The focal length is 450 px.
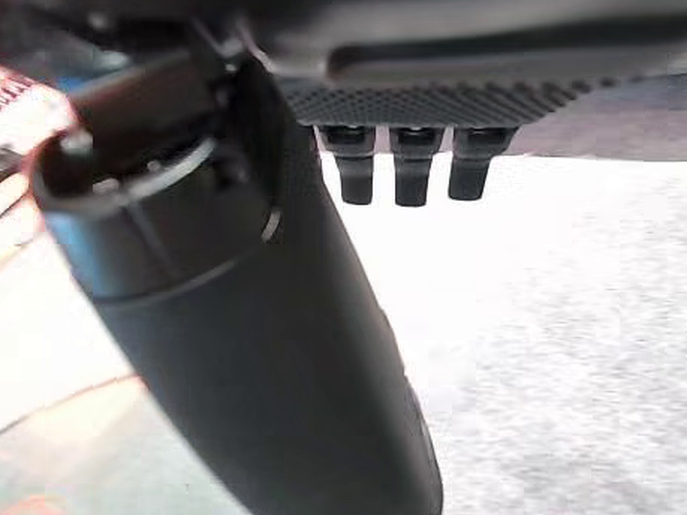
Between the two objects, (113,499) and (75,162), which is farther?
(113,499)

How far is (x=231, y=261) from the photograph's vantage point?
0.207ft

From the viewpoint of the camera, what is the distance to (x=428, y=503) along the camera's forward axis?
10.8 cm

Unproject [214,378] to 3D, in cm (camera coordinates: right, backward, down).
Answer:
(-2.0, -7.3, 1.9)

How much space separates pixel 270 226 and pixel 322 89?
2.2 centimetres

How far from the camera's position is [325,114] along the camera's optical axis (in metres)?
0.079

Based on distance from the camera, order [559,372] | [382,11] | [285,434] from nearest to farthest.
[382,11]
[285,434]
[559,372]

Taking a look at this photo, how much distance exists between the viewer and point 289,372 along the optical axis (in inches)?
2.97

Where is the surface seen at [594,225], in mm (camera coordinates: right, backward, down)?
(359, -623, -46)

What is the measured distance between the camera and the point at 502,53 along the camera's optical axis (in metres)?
0.052

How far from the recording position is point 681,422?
422 mm

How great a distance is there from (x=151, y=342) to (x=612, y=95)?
0.932 metres

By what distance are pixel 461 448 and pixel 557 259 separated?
289 mm

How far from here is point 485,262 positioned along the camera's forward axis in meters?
0.703

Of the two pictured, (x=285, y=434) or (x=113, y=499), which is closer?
(x=285, y=434)

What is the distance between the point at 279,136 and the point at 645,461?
1.670ft

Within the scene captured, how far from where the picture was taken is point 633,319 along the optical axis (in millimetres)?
507

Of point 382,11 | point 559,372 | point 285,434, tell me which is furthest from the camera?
point 559,372

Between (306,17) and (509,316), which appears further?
(509,316)

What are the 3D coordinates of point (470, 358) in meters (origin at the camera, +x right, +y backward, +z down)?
(0.170, -0.603, 0.136)

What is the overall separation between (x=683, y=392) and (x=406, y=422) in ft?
1.572

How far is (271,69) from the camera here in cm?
5.8

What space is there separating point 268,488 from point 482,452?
495 millimetres
